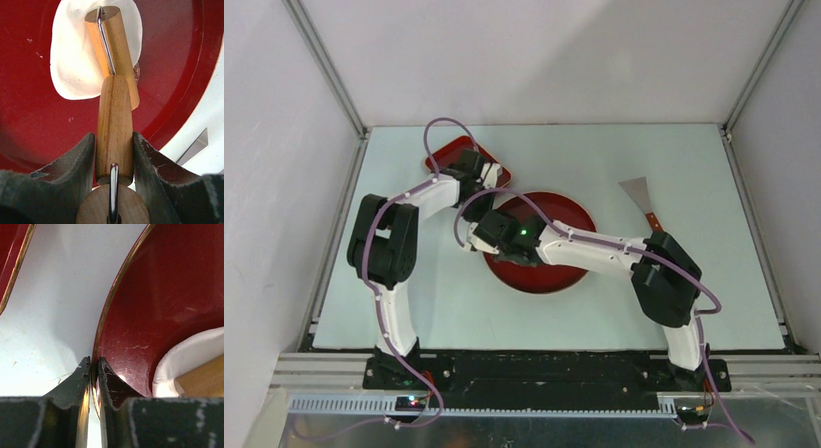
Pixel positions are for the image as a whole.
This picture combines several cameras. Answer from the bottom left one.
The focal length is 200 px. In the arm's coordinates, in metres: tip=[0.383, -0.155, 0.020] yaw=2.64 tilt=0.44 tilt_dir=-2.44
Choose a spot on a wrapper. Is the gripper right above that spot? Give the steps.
Wrapper: pixel (199, 352)
Where the gripper would land: (93, 359)
Gap right in the image ≈ 0.084 m
Gap up in the image ≈ 0.001 m
Image right, in the arm's axes = (cos(yaw), sin(yaw)) = (cos(2.64), sin(2.64)) = (-0.877, 0.481)
Image up, in the arm's axes = (-sin(yaw), cos(yaw)) = (-0.481, -0.877)
Move = gap right × image right + gap up × image up = 0.084 × (-0.877, 0.481) + 0.001 × (-0.481, -0.877) = (-0.074, 0.040) m
Target = tip + move = (0.383, -0.155) + (-0.074, 0.040) = (0.309, -0.115) m
Distance to move = √((-0.074)² + 0.040²) = 0.084 m
Lined up (within 0.02 m)? 0.084 ≥ 0.02, so no
